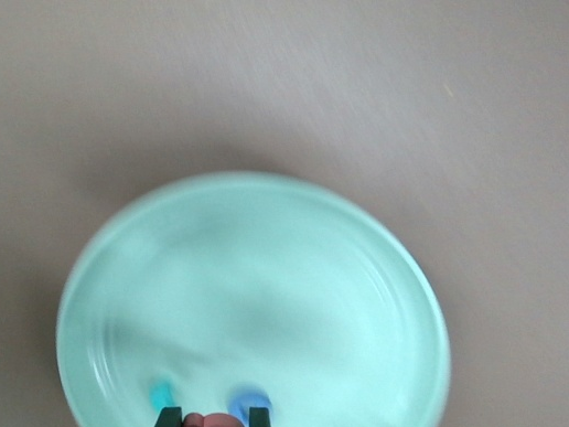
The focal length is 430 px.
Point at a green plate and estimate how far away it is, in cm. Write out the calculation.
Pixel: (231, 281)
Edges: (60, 304), (447, 338)
Apparent size = √((447 - 60)² + (338 - 304)²) = 388 px
True size ≈ 19.1 cm
Distance from the camera = focal length × true size / apparent size = 430 × 19.1 / 388 = 21.2 cm
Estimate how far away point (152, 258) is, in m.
0.22
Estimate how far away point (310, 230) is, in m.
0.21
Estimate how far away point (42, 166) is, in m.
0.22
